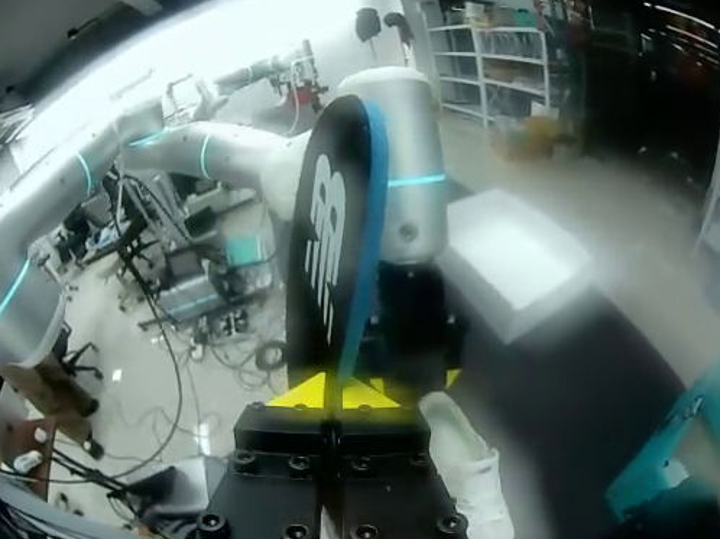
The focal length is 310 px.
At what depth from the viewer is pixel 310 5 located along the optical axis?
9.998ft

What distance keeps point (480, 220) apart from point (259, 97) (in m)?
3.953

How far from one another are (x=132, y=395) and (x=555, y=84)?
461.4 cm

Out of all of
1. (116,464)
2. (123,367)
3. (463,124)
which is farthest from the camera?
(463,124)

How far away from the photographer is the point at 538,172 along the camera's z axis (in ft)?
8.249

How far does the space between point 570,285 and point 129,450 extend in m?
2.110

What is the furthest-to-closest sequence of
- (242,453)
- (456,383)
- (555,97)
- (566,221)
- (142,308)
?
(555,97) > (142,308) > (566,221) > (456,383) > (242,453)

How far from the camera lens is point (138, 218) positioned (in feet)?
5.437

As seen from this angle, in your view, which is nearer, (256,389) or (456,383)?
(456,383)

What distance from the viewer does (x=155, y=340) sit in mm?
1798

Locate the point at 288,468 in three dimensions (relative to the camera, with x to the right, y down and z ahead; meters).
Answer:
(-0.017, 0.052, 0.065)

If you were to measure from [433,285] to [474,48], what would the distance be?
14.034 feet

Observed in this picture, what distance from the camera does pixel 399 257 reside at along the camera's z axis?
293mm

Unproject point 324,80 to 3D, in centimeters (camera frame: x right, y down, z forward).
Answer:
(-47.2, -274.5, 380.9)

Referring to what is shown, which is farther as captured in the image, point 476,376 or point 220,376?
point 220,376

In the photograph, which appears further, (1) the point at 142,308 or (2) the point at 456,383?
(1) the point at 142,308

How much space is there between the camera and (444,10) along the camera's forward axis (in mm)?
3564

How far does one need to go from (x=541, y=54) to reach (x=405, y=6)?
2.570 meters

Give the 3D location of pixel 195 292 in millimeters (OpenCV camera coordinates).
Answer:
(-1034, 151, 1736)

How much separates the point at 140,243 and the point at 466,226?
11.056 feet

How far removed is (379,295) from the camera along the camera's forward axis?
34.2 cm

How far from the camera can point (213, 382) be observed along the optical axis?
148.8 centimetres

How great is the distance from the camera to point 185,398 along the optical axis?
4.646 feet
